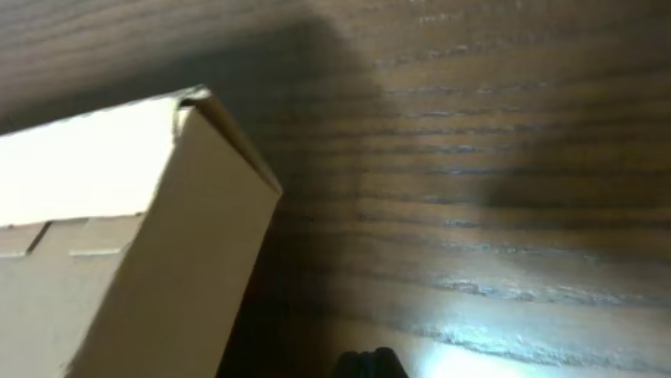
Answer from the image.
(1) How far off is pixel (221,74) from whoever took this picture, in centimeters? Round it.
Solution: 17 cm
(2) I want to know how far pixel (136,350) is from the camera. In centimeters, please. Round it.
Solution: 11 cm
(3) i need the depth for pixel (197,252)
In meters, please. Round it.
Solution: 0.12 m
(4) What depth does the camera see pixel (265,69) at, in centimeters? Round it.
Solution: 16 cm
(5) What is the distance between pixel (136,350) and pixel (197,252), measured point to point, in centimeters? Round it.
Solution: 3 cm
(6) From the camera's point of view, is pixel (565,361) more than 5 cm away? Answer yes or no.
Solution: yes
